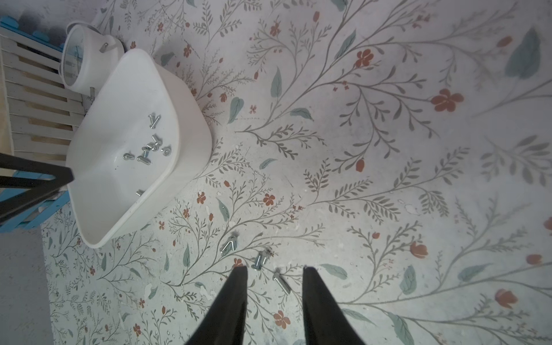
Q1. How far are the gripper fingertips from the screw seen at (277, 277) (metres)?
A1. Measured at the fingertips, my distance to the screw seen at (277, 277) is 0.130 metres.

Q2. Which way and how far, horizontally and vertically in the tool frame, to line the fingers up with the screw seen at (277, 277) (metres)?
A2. In the gripper frame, pointing the fingers straight at the screw seen at (277, 277) calls for a shift of 0.002 metres to the right and 0.105 metres down.

